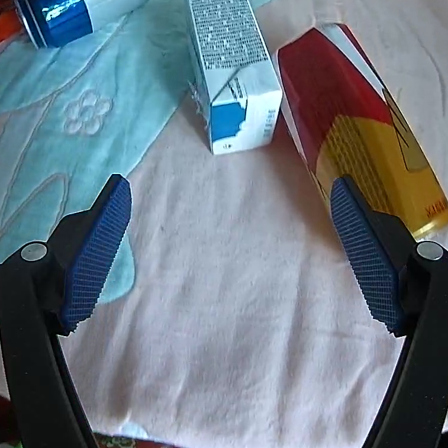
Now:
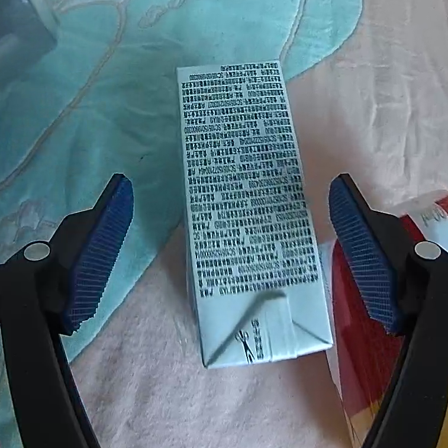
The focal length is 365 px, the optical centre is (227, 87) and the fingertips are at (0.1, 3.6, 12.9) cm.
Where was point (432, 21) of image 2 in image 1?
out of view
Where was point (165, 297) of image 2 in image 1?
[184, 130]
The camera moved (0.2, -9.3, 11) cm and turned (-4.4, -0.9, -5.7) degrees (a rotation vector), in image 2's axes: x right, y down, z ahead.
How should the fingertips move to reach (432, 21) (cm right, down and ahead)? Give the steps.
Match in image 1: out of view, so can't triangulate
Estimated depth ≈ 25.2 cm
Right of the camera ≈ 16.2 cm
Down from the camera ≈ -5.2 cm
From the fingertips = (right, down, depth) - fingertips = (16.2, -5.2, 25.2) - (0.1, 3.6, 12.9) = (16.1, -8.8, 12.3) cm
If I closed now, would that point be between the fingertips? no
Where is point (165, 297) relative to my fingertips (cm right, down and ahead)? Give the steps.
Match in image 1: (184, 130)
Lens distortion: too large to triangulate
Estimated depth ≈ 15.3 cm
Right of the camera ≈ -3.0 cm
Down from the camera ≈ 10.1 cm
From the fingertips = (right, down, depth) - fingertips = (-3.0, 10.1, 15.3) - (0.1, 3.6, 12.9) = (-3.1, 6.5, 2.4) cm
If I closed now, would that point be between the fingertips? no
